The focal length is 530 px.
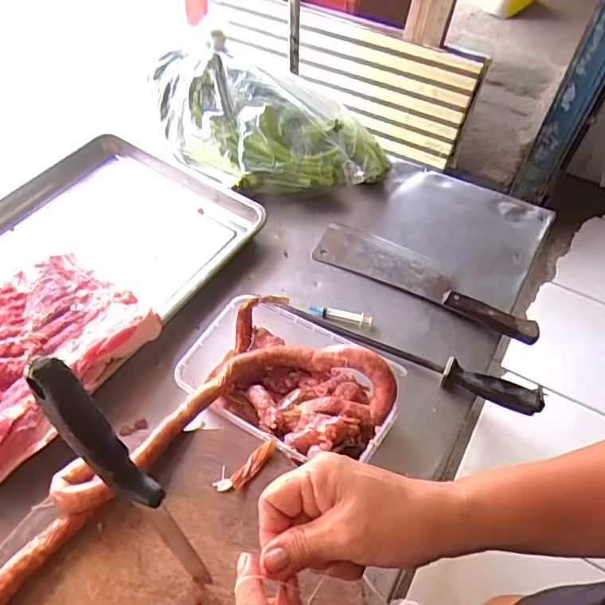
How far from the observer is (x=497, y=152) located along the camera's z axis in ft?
6.546

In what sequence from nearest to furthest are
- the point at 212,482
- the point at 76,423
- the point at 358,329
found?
the point at 76,423
the point at 212,482
the point at 358,329

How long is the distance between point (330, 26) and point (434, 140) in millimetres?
406

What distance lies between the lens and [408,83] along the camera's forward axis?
4.622ft

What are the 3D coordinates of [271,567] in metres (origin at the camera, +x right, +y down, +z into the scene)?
(-0.018, 0.152, 0.305)

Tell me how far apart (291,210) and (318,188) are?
5.9 centimetres

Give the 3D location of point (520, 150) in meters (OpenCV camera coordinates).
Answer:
(0.820, -0.574, 2.001)

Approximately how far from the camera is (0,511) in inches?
26.09

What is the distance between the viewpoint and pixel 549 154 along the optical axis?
5.443ft

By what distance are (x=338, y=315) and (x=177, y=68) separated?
0.513 metres

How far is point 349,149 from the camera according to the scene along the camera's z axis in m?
0.946

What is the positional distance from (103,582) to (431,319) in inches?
20.84

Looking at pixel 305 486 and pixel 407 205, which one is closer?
pixel 305 486

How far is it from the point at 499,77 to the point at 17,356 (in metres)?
2.055

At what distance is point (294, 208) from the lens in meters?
0.913

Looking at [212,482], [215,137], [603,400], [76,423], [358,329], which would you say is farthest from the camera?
[603,400]

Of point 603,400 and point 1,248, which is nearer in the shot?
point 1,248

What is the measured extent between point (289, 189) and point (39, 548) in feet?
2.049

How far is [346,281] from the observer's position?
2.711 ft

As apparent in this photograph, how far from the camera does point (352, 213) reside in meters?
0.914

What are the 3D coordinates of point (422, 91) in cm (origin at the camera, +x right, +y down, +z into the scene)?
(31.5, -55.3, 139.7)

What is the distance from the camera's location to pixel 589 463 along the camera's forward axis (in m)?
0.333
